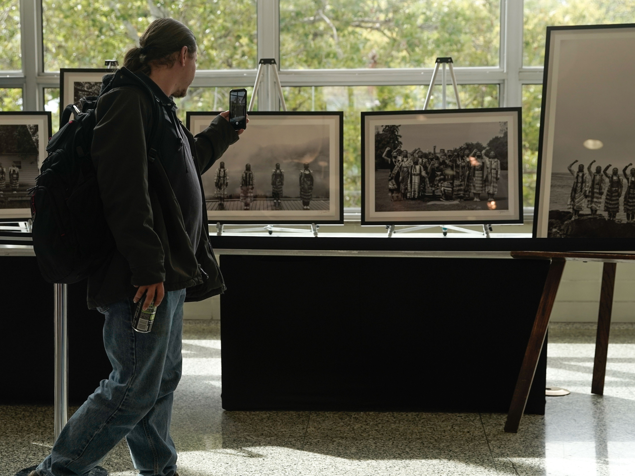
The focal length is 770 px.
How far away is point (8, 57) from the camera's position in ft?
17.6

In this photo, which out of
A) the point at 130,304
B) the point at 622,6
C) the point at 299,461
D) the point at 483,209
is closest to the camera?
the point at 130,304

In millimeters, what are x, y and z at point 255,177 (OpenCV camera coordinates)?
(-270, -265, 3354)

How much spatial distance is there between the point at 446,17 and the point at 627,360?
2.53m

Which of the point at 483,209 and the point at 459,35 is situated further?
the point at 459,35

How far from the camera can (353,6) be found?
17.2ft

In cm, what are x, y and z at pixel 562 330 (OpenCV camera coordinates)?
(162, 61, 507)

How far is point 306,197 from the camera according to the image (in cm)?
336

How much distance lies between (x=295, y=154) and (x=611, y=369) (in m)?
2.08

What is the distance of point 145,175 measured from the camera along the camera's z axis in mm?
1858

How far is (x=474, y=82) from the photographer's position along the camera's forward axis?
5.21 metres

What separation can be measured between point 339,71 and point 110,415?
3705mm

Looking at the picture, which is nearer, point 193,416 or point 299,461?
point 299,461

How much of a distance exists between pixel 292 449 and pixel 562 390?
146cm

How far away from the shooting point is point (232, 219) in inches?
131

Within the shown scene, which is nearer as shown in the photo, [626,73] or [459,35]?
[626,73]

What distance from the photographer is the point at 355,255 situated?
3.20 m

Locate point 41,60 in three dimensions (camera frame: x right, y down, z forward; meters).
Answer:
(-1.91, -1.23, 5.35)

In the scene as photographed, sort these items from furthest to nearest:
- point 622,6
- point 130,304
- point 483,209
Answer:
point 622,6 → point 483,209 → point 130,304

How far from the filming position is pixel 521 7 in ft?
16.8

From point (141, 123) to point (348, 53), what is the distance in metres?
3.59

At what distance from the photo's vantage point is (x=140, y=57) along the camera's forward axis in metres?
2.02

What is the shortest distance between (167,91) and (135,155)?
30cm
